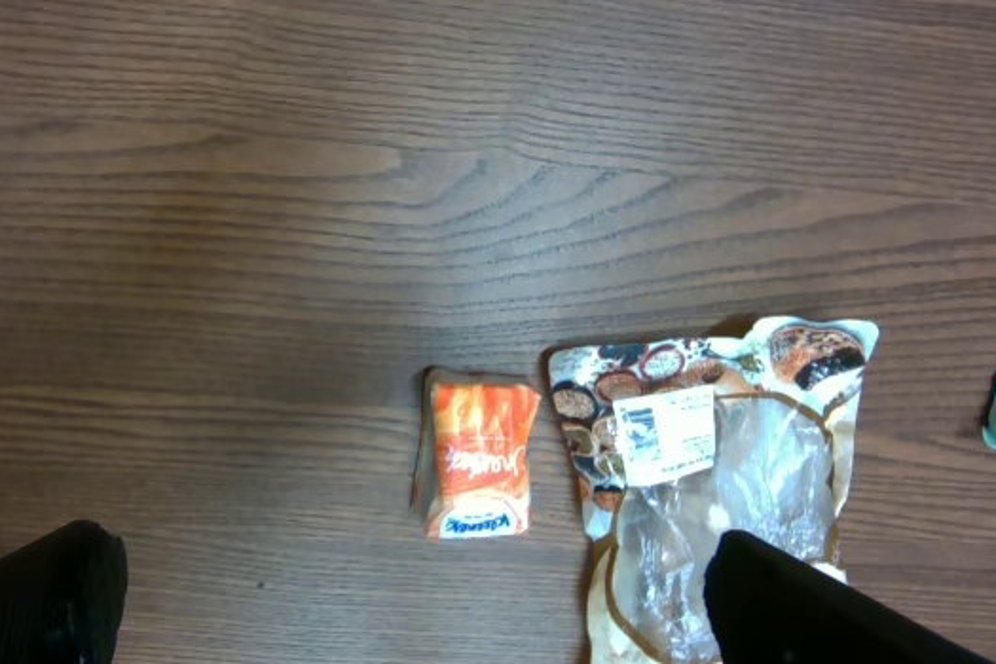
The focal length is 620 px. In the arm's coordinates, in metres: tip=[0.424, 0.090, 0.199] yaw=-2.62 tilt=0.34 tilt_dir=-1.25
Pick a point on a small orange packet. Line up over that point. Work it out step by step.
Small orange packet: pixel (477, 406)
Where the gripper would land: (379, 357)
Offset right in the image ≈ 0.044 m
Offset up in the image ≈ -0.018 m
Image right, in the arm's axes = (cos(yaw), sin(yaw)) = (cos(-2.62), sin(-2.62)) = (-0.867, -0.498)
Image up, in the arm's axes = (-sin(yaw), cos(yaw)) = (0.498, -0.867)
Move = offset right * image right + offset up * image up = 0.044 * (-0.867, -0.498) + (-0.018) * (0.498, -0.867) = (-0.047, -0.006) m
New position = tip + move = (0.424, 0.090) + (-0.047, -0.006) = (0.377, 0.084) m
Length of the move = sqrt((-0.047)^2 + (-0.006)^2) = 0.047 m
Lined up already (within 0.02 m)? 0.047 >= 0.02, so no
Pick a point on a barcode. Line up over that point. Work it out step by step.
Barcode: pixel (642, 422)
Where the gripper would land: (379, 357)
Offset right in the image ≈ 0.122 m
Offset up in the image ≈ -0.027 m
Image right, in the arm's axes = (cos(yaw), sin(yaw)) = (cos(-2.62), sin(-2.62)) = (-0.867, -0.498)
Image up, in the arm's axes = (-sin(yaw), cos(yaw)) = (0.498, -0.867)
Move = offset right * image right + offset up * image up = 0.122 * (-0.867, -0.498) + (-0.027) * (0.498, -0.867) = (-0.119, -0.037) m
New position = tip + move = (0.424, 0.090) + (-0.119, -0.037) = (0.305, 0.053) m
Length of the move = sqrt((-0.119)^2 + (-0.037)^2) = 0.125 m
Lined up already (within 0.02 m)? 0.125 >= 0.02, so no
